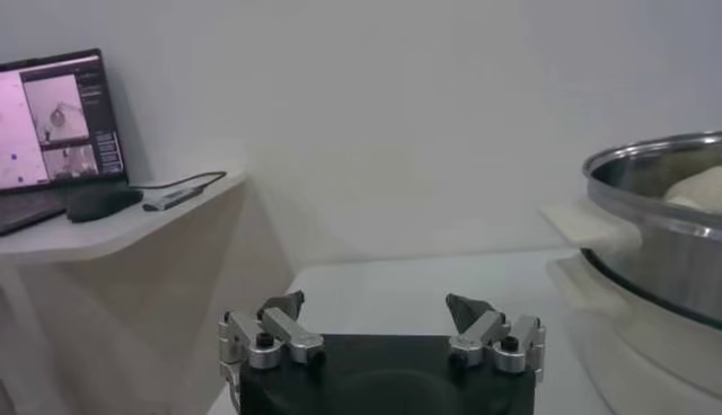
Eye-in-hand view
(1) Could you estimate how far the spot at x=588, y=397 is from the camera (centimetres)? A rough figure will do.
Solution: around 37 cm
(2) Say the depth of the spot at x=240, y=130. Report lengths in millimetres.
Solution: around 709 mm
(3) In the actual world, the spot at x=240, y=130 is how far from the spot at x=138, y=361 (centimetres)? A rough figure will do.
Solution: around 66 cm
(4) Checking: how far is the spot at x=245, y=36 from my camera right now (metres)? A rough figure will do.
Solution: around 0.66 m
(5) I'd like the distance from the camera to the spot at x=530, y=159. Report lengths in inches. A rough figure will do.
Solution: around 25 in
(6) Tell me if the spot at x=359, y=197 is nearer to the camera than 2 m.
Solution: yes
